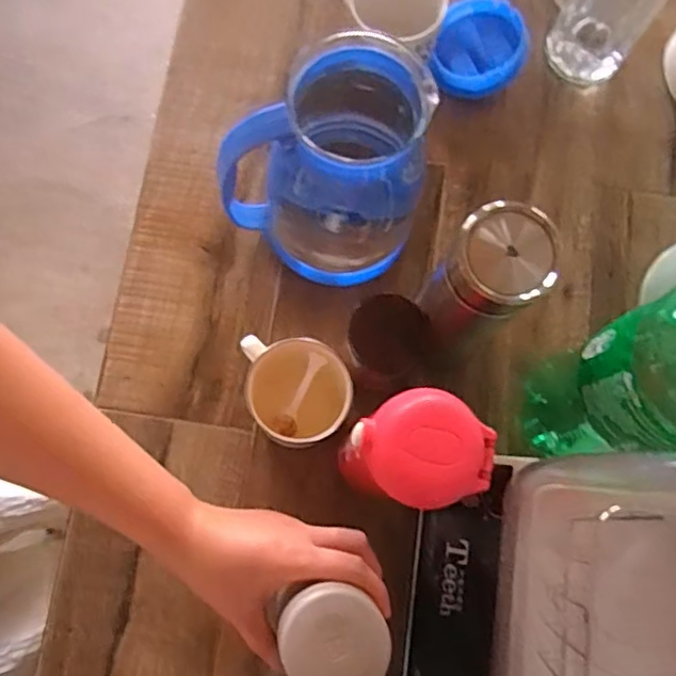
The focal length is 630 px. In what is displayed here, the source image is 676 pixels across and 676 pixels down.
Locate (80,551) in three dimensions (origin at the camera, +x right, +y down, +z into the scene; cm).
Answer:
(-22.5, 18.7, 52.1)

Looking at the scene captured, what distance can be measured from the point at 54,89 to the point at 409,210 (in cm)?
127.5

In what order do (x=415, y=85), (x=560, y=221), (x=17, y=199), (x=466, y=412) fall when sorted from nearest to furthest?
(x=466, y=412)
(x=415, y=85)
(x=560, y=221)
(x=17, y=199)

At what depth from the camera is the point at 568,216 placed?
662 millimetres

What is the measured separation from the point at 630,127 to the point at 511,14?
6.68 inches

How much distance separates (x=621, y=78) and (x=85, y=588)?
728 mm

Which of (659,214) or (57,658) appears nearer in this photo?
(57,658)

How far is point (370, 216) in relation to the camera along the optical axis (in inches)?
21.31

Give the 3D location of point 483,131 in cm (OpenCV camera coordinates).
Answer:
(14.9, -21.2, 67.7)

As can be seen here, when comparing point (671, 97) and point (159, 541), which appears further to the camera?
point (671, 97)

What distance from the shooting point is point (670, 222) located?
66.2cm

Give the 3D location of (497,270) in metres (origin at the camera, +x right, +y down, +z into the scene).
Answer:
(0.102, -0.043, 0.419)

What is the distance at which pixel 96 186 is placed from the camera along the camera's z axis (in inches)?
55.54

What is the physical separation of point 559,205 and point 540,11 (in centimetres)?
22.0

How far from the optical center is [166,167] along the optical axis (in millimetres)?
642

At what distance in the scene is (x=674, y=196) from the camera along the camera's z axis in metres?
0.672

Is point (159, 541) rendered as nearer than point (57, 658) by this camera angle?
Yes

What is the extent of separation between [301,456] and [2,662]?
0.441 meters

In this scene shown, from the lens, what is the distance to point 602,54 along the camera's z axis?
674 mm

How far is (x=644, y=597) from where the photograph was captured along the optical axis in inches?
18.58

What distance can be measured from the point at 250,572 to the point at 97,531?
8.32 inches

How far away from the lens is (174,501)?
15.43 inches

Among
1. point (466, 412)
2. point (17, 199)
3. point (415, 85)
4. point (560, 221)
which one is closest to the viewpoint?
point (466, 412)
